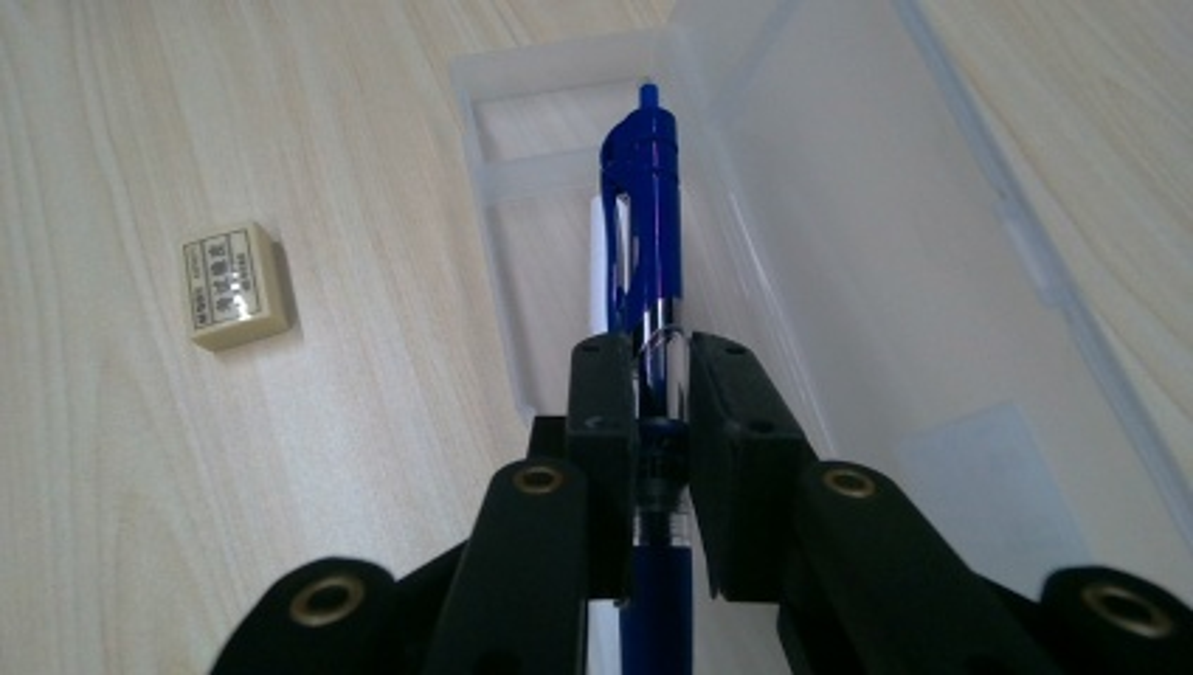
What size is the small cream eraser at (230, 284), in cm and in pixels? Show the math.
Actual size ≈ 3.2 cm
Endpoints: (219, 233), (242, 341)
Apparent size = √((242 − 219)² + (341 − 233)²) = 110 px
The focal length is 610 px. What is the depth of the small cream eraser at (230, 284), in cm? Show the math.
Distance from the camera = focal length × actual size / apparent size = 610 × 3.2 / 110 = 17.7 cm
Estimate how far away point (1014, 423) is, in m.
0.11
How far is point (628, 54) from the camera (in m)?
0.22
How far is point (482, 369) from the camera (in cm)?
17.8
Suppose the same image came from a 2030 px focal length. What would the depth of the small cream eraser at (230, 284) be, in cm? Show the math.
Distance from the camera = focal length × actual size / apparent size = 2030 × 3.2 / 110 = 59.1 cm
